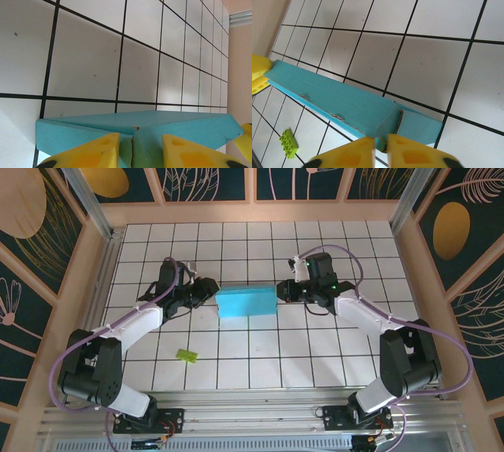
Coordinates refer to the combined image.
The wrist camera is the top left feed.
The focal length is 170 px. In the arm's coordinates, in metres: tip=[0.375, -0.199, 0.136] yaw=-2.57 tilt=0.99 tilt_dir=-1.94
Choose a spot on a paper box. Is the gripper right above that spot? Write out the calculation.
Paper box: pixel (173, 123)
Where the gripper would land: (139, 142)
Gap right in the picture ≈ 0.033 m
Gap up in the picture ≈ 0.005 m
Picture right, in the arm's axes = (cos(yaw), sin(yaw)) = (cos(-2.57), sin(-2.57)) = (-0.841, -0.541)
Picture up, in the arm's axes = (-sin(yaw), cos(yaw)) = (0.541, -0.841)
Move = gap right · picture right + gap up · picture up = 0.033 · (-0.841, -0.541) + 0.005 · (0.541, -0.841) = (-0.025, -0.022) m
New position = tip + move = (0.375, -0.199) + (-0.025, -0.022) = (0.350, -0.221) m
Distance to move = √((-0.025)² + (-0.022)²) = 0.033 m
Lined up (within 0.02 m)? 0.033 ≥ 0.02, so no
